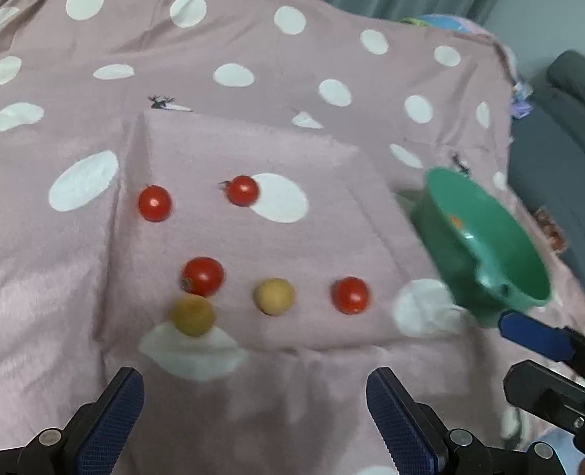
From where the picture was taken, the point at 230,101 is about 44.6 centimetres away.
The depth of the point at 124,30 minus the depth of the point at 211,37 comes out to -7.6 centimetres.
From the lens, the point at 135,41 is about 44.0 centimetres away.
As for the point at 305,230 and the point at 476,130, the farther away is the point at 476,130.
